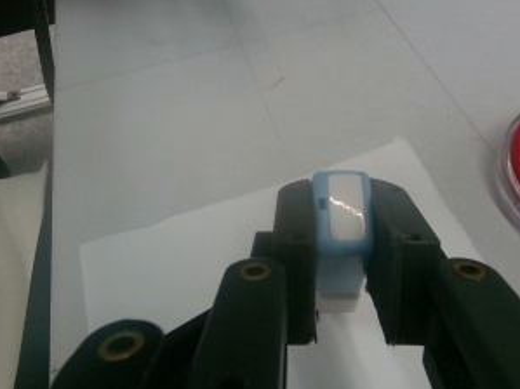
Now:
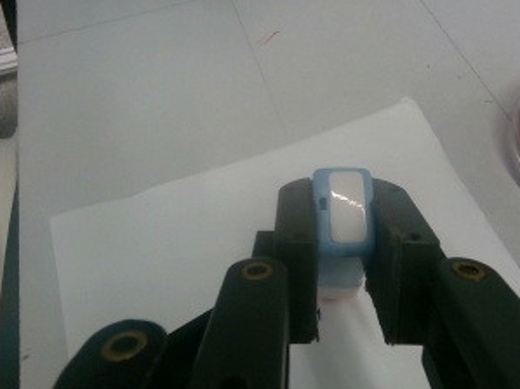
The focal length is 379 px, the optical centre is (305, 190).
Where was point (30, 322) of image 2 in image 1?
[59, 338]
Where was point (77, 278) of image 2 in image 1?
[101, 299]
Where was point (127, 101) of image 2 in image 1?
[149, 140]
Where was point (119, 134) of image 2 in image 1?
[141, 170]
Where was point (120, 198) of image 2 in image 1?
[142, 227]
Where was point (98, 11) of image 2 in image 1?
[125, 61]
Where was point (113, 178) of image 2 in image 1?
[136, 209]
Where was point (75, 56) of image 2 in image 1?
[104, 101]
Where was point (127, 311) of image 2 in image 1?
hidden
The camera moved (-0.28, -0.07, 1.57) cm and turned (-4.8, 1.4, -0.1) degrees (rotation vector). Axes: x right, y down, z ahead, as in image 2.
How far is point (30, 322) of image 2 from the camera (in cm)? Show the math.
Same point in image 1: (59, 338)
Lens distortion: small
Without the rotation = (59, 338) rotated by (4.8, -1.4, 0.1) degrees = (53, 304)
Disparity in x = 53 - 30 = 23 px
Pixels from centre = 53 - 305 = -252 px
Depth = (focal length * move right - pixels from centre * move ahead) / disparity = (379 * (-0.28) - (-252) * 1.57) / 23 = (-106.12 - (-395.64)) / 23 = 289.52 / 23 = 12.6 cm
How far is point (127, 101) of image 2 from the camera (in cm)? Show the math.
Same point in image 1: (149, 140)
Lens distortion: small
Without the rotation = (149, 140) rotated by (4.8, -1.4, 0.1) degrees = (136, 106)
Disparity in x = 136 - 127 = 9 px, too small to triangulate
Depth ~ 16.7 cm
